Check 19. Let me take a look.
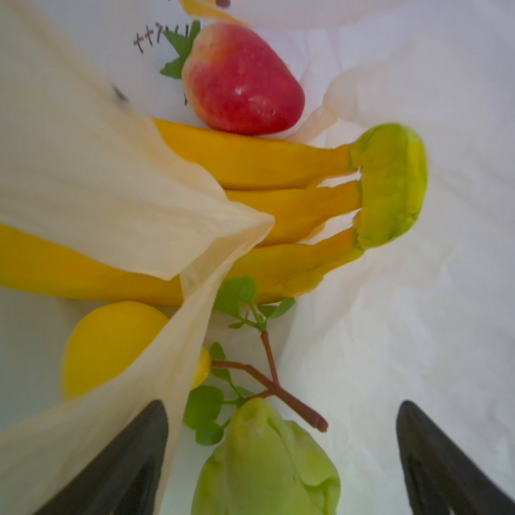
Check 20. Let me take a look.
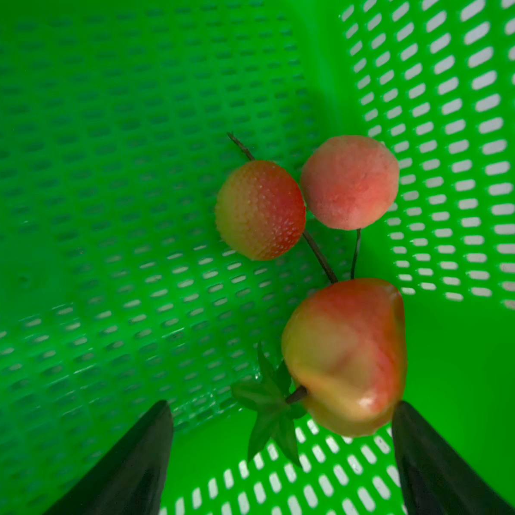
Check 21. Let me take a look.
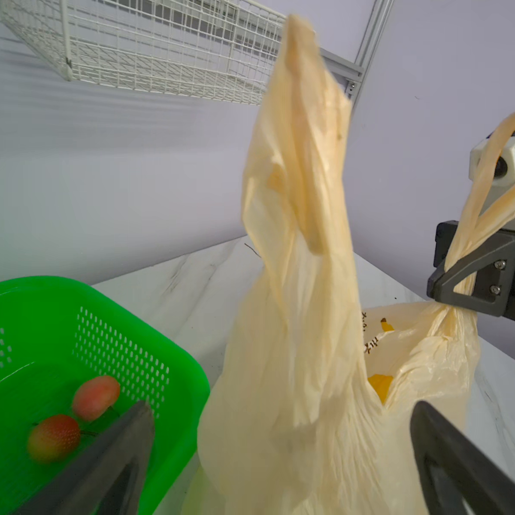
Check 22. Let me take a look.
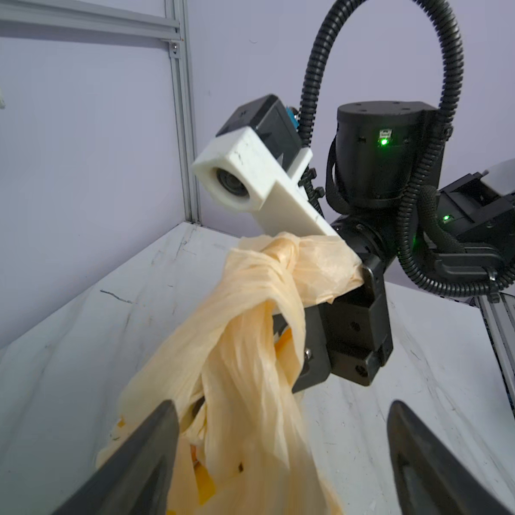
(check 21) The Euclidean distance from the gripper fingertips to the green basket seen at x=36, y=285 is 13.8 inches.
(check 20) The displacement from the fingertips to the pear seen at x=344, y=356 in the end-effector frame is 0.9 inches to the right, 0.4 inches up and 0.7 inches forward.
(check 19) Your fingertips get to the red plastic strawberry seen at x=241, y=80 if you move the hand 0.9 inches to the left, 3.8 inches up and 5.1 inches forward.
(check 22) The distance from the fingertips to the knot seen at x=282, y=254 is 2.4 inches.
